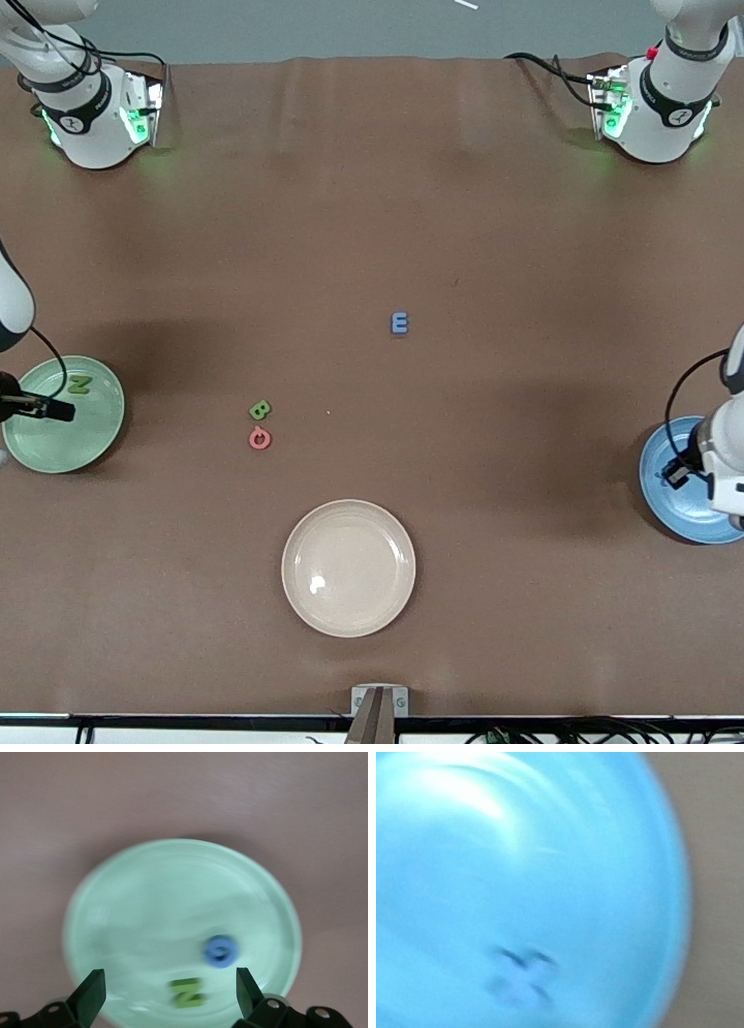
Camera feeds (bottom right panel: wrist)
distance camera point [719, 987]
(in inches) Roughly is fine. Estimated at 9 in.
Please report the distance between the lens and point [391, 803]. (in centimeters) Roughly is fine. Point [391, 803] sits about 22 cm away.
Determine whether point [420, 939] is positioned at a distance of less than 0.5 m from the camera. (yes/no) yes
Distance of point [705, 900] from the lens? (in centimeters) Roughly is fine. About 23 cm.
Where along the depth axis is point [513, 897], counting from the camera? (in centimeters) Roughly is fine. Maybe 23 cm.
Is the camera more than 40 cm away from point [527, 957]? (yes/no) no
